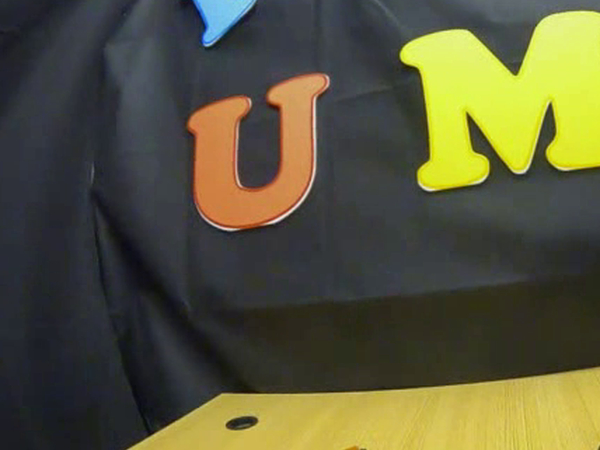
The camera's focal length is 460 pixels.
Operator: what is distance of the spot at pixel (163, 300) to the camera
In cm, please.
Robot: 82.0 cm
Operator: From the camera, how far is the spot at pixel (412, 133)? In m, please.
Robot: 0.629 m
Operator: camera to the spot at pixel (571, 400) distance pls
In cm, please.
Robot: 42.7 cm
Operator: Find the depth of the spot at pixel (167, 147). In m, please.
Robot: 0.824 m
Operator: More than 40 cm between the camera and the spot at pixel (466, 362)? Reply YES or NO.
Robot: YES
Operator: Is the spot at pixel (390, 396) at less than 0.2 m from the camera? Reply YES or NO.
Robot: NO
